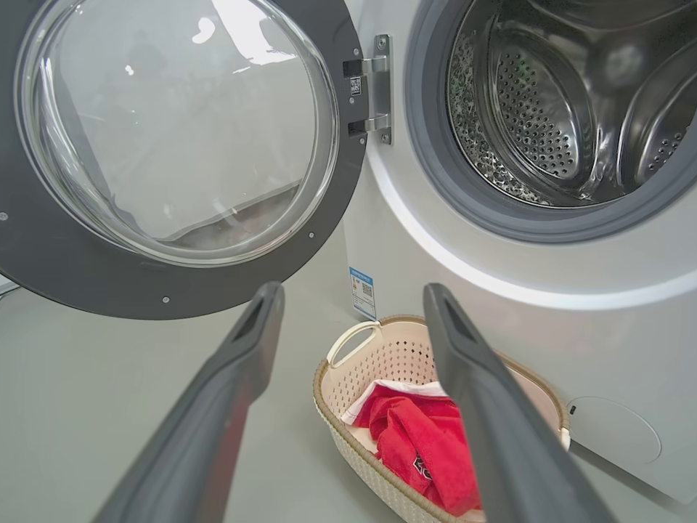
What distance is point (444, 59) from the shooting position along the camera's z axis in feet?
1.648

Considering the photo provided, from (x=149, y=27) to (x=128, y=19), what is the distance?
18 millimetres

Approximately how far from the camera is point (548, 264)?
441 mm

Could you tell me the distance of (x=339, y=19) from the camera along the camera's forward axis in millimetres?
437

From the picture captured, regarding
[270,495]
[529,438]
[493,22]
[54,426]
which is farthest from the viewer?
[493,22]

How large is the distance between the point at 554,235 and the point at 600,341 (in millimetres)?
138

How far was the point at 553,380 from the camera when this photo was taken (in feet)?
1.570

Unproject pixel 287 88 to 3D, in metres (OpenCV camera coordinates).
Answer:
(-0.071, -0.202, 0.424)

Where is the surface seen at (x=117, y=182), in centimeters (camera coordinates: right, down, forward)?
(-22.9, -7.8, 34.6)

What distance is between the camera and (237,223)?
43.3 cm

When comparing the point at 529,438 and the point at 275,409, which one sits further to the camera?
the point at 275,409

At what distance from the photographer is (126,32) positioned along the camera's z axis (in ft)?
1.041

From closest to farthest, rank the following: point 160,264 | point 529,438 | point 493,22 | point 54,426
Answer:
point 529,438
point 160,264
point 54,426
point 493,22

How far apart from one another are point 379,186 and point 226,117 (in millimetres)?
253

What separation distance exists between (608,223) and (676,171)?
0.073 meters

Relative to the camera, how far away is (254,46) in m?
0.387

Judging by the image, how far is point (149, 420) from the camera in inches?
23.52

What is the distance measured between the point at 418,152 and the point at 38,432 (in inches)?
31.82

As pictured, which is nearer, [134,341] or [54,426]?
[54,426]

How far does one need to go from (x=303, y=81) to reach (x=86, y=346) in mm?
772

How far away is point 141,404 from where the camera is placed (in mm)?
628

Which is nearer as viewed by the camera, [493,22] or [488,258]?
[488,258]

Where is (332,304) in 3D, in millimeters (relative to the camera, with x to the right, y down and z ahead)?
(-39, 105, 859)
